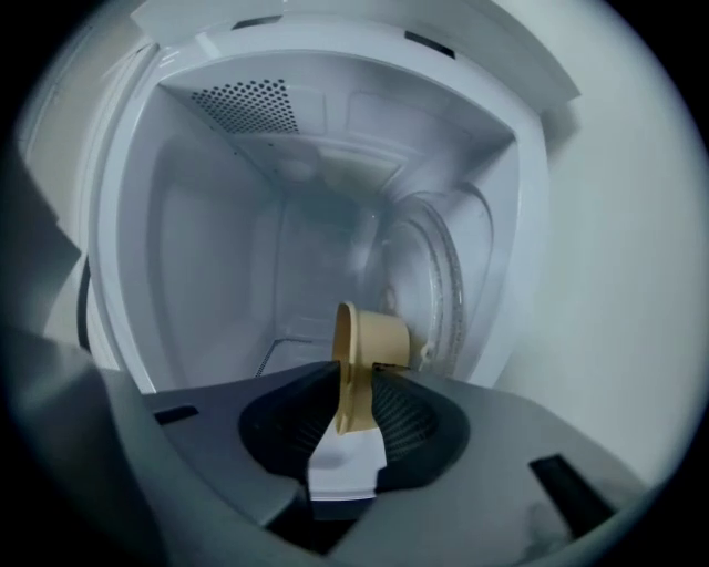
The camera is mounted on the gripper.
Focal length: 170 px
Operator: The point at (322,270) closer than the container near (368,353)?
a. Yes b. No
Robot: b.
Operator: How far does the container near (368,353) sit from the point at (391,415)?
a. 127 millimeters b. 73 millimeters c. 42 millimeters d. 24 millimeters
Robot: c.
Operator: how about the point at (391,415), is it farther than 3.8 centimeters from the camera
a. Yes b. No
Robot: a.
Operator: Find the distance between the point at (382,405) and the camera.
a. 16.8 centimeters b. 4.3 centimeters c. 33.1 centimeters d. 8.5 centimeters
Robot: d.
